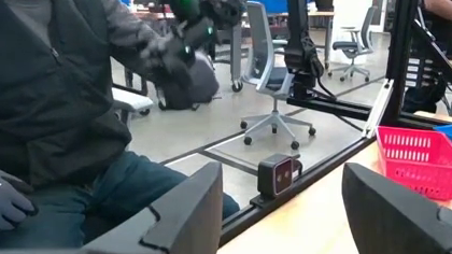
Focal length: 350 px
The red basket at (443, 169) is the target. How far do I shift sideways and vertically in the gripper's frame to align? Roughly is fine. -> 249 millimeters right, 177 millimeters down
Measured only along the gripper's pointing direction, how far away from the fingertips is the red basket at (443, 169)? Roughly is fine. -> 326 millimeters
